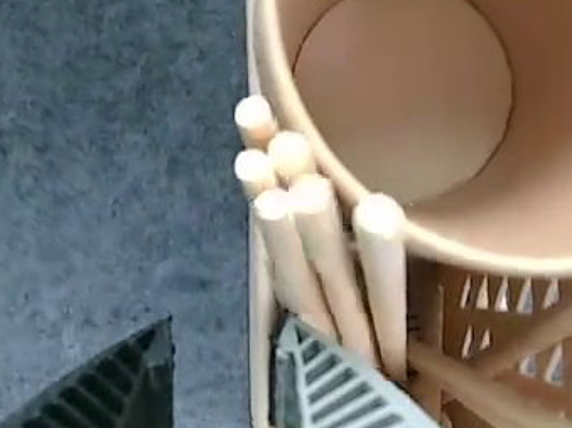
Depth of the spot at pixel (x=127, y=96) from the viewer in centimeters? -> 21.8 cm
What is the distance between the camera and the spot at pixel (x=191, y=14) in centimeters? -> 21.6 cm
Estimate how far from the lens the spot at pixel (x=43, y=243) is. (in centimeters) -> 22.1 cm
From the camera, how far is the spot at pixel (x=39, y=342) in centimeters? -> 22.4 cm
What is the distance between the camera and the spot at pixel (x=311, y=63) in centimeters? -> 22.1 cm
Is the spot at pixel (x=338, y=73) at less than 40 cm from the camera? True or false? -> true
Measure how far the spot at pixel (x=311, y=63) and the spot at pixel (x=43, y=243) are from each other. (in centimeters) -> 9.5 cm
